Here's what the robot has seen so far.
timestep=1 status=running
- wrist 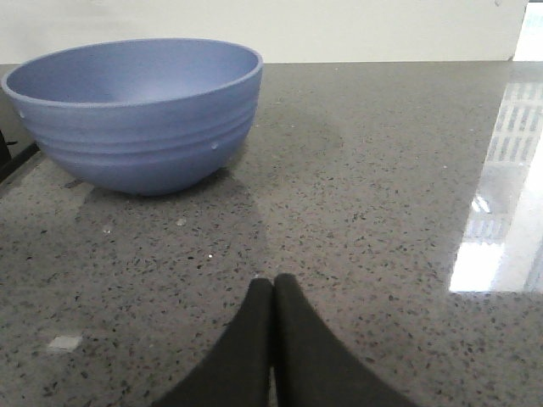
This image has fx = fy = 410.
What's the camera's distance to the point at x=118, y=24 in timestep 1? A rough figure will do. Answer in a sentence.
The point at x=118, y=24 in timestep 1 is at a depth of 0.53 m.
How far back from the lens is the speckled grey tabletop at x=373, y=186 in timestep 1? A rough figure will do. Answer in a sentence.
The distance from the camera to the speckled grey tabletop at x=373, y=186 in timestep 1 is 0.27 m.
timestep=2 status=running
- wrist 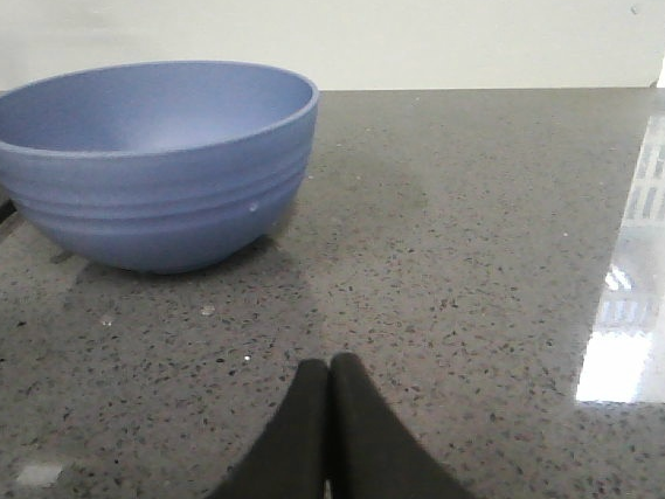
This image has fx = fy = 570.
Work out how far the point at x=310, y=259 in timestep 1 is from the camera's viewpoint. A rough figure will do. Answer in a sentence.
From where the picture was taken, the point at x=310, y=259 in timestep 1 is about 0.21 m away.
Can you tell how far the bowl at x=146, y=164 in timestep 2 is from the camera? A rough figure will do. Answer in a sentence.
The bowl at x=146, y=164 in timestep 2 appears at a camera distance of 0.20 m.
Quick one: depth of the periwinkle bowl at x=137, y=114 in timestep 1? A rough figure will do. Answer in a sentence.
From where the picture was taken, the periwinkle bowl at x=137, y=114 in timestep 1 is about 0.20 m away.
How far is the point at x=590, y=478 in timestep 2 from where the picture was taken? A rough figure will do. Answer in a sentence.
In camera coordinates, the point at x=590, y=478 in timestep 2 has a depth of 0.17 m.
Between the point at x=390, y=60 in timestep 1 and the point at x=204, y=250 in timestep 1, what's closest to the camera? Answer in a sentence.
Looking at the point at x=390, y=60 in timestep 1 and the point at x=204, y=250 in timestep 1, what sits nearer the lens is the point at x=204, y=250 in timestep 1.
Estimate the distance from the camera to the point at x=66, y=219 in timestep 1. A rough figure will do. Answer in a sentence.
The point at x=66, y=219 in timestep 1 lies at roughly 0.24 m from the camera.
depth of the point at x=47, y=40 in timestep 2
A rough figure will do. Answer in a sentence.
The depth at the point at x=47, y=40 in timestep 2 is 0.54 m.
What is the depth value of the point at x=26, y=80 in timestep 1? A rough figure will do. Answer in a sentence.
The estimated depth of the point at x=26, y=80 in timestep 1 from the camera is 0.25 m.
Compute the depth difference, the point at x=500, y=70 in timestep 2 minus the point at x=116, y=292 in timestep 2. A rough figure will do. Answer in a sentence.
The extra depth of the point at x=500, y=70 in timestep 2 over the point at x=116, y=292 in timestep 2 is 0.29 m.
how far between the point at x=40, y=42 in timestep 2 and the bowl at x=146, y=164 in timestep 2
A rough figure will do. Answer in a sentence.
The real-world distance between the point at x=40, y=42 in timestep 2 and the bowl at x=146, y=164 in timestep 2 is approximately 0.43 m.
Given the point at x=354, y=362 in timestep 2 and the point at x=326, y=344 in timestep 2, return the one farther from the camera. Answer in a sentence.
Between the point at x=326, y=344 in timestep 2 and the point at x=354, y=362 in timestep 2, the one that lies farther from the camera is the point at x=326, y=344 in timestep 2.
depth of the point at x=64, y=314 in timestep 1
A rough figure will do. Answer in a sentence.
The range from the camera to the point at x=64, y=314 in timestep 1 is 0.18 m.
